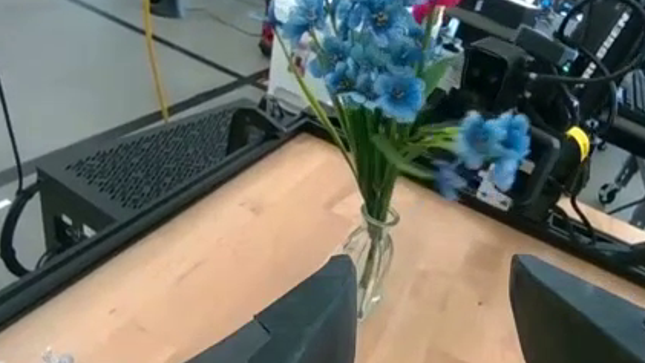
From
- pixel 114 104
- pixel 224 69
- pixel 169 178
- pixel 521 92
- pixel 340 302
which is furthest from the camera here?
pixel 224 69

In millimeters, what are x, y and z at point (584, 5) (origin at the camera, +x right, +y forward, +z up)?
(284, 509, 192)

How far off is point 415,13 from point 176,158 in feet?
2.983

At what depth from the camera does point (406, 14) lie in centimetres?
32.0

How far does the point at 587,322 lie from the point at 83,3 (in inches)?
153.05

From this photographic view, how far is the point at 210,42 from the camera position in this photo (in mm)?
3477

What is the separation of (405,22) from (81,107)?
2407 millimetres

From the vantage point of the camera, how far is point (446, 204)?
0.721 m

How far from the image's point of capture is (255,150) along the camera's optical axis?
2.293ft

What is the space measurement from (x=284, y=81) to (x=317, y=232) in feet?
7.168

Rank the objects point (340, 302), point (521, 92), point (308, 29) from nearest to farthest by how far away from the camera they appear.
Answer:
point (340, 302)
point (308, 29)
point (521, 92)

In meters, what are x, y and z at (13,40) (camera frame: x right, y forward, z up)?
(-1.584, 2.808, 0.727)

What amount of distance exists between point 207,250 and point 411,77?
30.7 cm

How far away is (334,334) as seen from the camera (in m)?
0.080

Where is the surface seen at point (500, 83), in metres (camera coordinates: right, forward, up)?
(0.162, 0.438, 0.090)

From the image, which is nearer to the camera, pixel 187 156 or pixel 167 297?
pixel 167 297

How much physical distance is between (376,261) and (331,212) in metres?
0.180

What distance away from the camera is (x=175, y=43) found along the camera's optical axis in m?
3.313

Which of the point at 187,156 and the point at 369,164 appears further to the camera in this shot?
the point at 187,156

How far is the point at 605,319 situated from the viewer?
0.068 meters

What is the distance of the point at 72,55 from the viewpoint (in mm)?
2831

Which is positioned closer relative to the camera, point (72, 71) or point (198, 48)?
point (72, 71)

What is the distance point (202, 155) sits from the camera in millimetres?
1188
